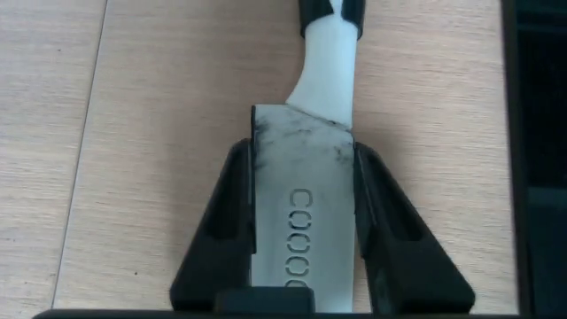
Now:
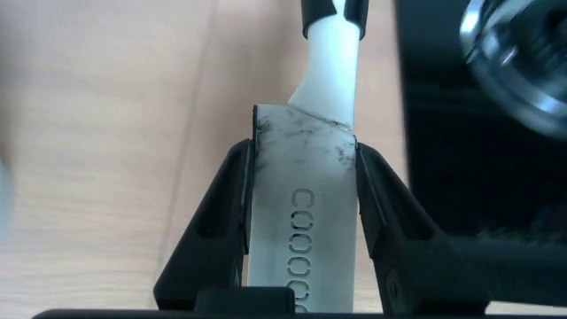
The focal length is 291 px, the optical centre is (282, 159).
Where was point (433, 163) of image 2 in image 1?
[558, 82]
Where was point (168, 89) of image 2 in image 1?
out of view
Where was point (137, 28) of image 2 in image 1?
out of view
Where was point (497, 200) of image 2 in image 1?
out of view
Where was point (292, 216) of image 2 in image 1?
moved
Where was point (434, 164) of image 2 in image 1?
[560, 83]
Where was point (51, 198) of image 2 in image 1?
out of view
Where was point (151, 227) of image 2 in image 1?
[31, 212]
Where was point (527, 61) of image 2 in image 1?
out of view
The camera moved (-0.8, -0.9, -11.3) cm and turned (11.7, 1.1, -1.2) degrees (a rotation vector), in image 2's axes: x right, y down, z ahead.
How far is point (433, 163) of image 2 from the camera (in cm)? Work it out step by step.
Match in image 1: (558, 82)
Lens distortion: small
Corrected for the turn = (558, 82) rotated by (-11.7, -1.1, 1.2) degrees = (541, 149)
Parallax in x = 541 - 433 = 108 px
Pixels from centre = 541 - 282 = 259 px
Depth = (focal length * move right - pixels from centre * move ahead) / parallax = (291 * (-0.8) - 259 * (-11.3)) / 108 = (-232.8 - (-2926.7)) / 108 = 2693.9 / 108 = 24.9 cm
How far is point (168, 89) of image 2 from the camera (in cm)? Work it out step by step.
Match in image 1: out of view, so can't triangulate
Depth by eye ~ 27.4 cm
